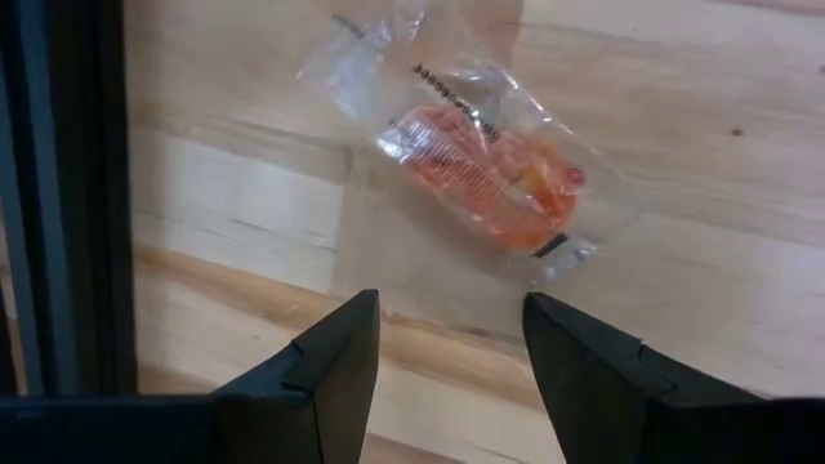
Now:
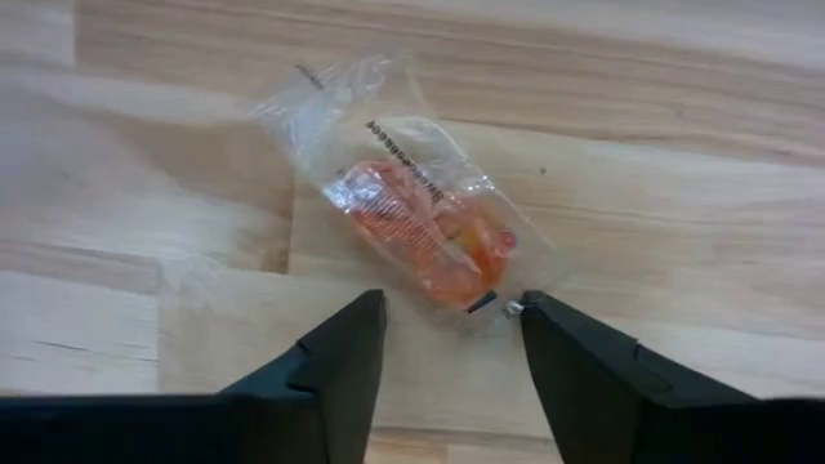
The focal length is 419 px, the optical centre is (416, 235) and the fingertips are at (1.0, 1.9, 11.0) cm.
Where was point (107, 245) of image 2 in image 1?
[299, 127]
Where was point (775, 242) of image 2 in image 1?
out of view
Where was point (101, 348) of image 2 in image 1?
[287, 233]
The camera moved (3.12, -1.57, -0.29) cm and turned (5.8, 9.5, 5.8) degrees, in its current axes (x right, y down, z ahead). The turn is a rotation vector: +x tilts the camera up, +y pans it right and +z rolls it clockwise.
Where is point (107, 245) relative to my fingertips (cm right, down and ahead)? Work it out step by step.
In image 1: (299, 127)
Lens distortion: small
Without the rotation = (299, 127) rotated by (-5.8, -9.5, -5.8) degrees = (214, 182)
Disparity in x = 214 - 107 = 107 px
Pixels from centre = 214 - 416 = -202 px
Depth = (focal length * move right - pixels from centre * move ahead) / disparity = (419 * 3.12 - (-202) * (-0.29)) / 107 = (1307.28 - 58.58) / 107 = 1248.7 / 107 = 11.7 cm
Right of the camera = (x - centre x) * depth / focal length = (107 - 416) * 11.7 / 419 = -8.6 cm
Down from the camera = (y - centre y) * depth / focal length = (245 - 235) * 11.7 / 419 = 0.3 cm
Offset = (right, down, depth) - fingertips = (-8.6, 0.3, 11.7) - (1.0, 1.9, 11.0) = (-9.6, -1.6, 0.7) cm
Between the fingers? no
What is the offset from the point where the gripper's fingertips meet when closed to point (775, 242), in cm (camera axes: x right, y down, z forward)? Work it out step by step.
In image 1: out of view, so can't triangulate
Estimated depth ≈ 10.3 cm
Right of the camera ≈ 9.0 cm
Down from the camera ≈ 0.2 cm
Offset = (right, down, depth) - fingertips = (9.0, 0.2, 10.3) - (1.0, 1.9, 11.0) = (8.0, -1.7, -0.7) cm
Between the fingers? no
